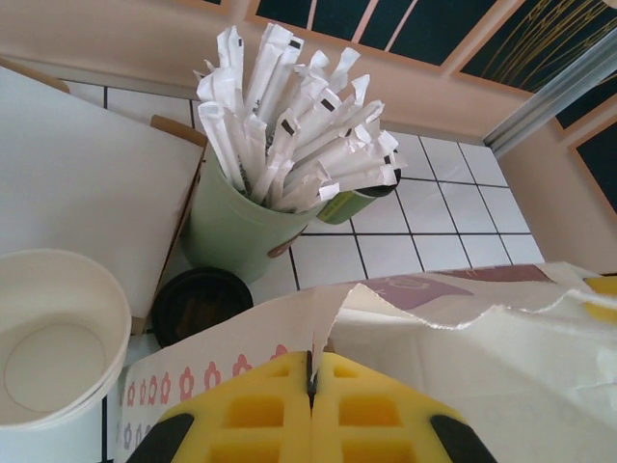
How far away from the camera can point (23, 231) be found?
1.013ft

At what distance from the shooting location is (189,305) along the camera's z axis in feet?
1.175

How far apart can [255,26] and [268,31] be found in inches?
9.21

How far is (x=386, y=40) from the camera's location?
1.739 ft

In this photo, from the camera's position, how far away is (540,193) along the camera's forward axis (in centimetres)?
74.3

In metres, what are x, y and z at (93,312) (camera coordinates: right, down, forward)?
(-0.153, 0.056, 0.271)

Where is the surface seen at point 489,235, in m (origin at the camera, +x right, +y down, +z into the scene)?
(0.308, 0.004, 0.641)

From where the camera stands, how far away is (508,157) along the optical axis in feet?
2.633

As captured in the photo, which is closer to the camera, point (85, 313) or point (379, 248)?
point (85, 313)

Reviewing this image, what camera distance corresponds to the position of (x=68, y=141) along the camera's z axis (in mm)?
357

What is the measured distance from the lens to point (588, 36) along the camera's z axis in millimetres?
610

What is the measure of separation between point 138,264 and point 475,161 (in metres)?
0.637

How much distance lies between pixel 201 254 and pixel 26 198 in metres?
0.153

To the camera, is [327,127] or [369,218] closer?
[327,127]

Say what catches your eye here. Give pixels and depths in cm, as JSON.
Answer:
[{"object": "stick cup", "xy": [236, 227], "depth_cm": 30.7}, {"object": "coffee", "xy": [362, 203], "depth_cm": 43.4}]

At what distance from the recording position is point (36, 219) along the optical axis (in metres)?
0.316

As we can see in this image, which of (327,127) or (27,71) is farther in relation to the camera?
(27,71)

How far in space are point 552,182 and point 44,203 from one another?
806 mm
